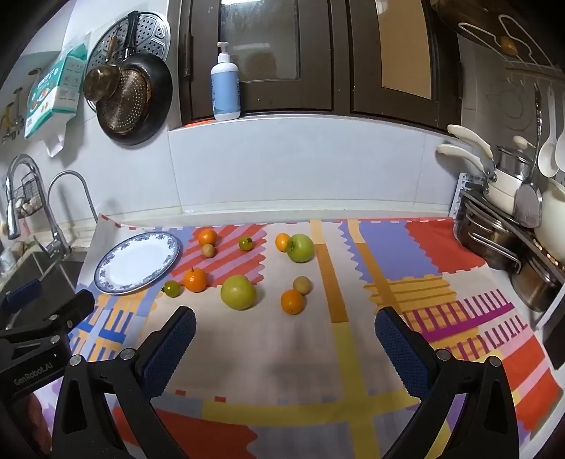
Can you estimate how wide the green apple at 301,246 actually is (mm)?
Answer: Best guess: 47 millimetres.
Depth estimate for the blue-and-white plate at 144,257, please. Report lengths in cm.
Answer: It's roughly 39 centimetres from the lens.
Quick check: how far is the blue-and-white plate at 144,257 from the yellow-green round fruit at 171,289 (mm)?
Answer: I'd say 159 millimetres.
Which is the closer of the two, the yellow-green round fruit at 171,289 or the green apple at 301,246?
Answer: The yellow-green round fruit, I think.
